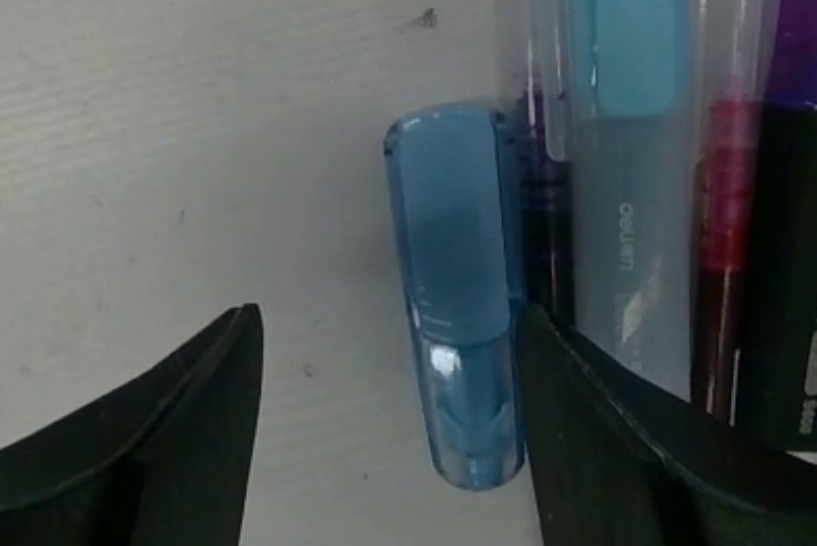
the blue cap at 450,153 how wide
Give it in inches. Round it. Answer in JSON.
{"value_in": 1}
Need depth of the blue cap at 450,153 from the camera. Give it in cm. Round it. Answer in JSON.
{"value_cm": 16}
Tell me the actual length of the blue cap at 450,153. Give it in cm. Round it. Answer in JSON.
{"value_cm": 8}
